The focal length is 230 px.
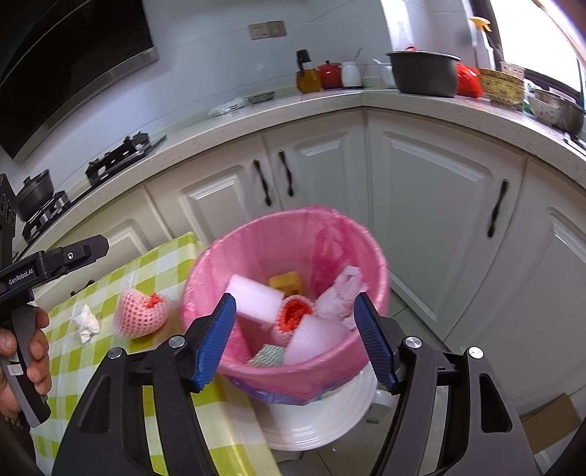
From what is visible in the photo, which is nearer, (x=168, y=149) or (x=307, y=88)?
(x=168, y=149)

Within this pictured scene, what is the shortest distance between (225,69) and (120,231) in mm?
813

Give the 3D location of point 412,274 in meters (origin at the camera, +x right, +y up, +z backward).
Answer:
(0.392, -0.106, -0.669)

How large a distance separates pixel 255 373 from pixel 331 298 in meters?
0.18

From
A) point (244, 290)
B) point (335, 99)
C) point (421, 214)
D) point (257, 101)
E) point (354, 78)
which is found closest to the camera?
point (244, 290)

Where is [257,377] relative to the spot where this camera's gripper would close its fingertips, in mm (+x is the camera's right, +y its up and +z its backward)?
(-32, -76, -33)

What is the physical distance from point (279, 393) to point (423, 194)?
52.1 centimetres

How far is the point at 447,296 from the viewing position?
533 mm

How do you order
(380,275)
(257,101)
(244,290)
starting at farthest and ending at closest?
(257,101)
(244,290)
(380,275)

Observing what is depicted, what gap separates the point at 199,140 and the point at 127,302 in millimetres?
333

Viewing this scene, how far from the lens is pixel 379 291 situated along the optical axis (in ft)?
0.64

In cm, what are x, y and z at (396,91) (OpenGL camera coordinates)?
(25.9, 38.3, -43.9)

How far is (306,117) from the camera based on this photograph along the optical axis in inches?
19.29

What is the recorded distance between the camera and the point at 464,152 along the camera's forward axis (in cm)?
32.1

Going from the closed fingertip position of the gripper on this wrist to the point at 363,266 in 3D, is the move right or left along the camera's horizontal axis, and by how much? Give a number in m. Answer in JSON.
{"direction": "right", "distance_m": 0.086}

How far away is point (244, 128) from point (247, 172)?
115 mm

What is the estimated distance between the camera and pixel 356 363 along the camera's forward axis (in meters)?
0.21

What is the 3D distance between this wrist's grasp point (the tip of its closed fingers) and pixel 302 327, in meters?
0.17

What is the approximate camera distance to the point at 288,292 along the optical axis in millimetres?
372

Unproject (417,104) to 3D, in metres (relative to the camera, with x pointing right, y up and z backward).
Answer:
(0.249, 0.278, -0.343)

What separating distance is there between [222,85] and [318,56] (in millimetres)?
500

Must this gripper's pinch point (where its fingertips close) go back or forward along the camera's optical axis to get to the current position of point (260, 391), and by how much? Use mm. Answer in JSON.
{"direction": "forward", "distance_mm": 98}

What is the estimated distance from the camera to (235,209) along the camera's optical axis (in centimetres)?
55.2

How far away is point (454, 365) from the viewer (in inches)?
2.43

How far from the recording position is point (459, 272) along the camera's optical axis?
0.46m

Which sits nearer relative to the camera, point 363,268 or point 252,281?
point 363,268

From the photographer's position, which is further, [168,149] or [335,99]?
[335,99]
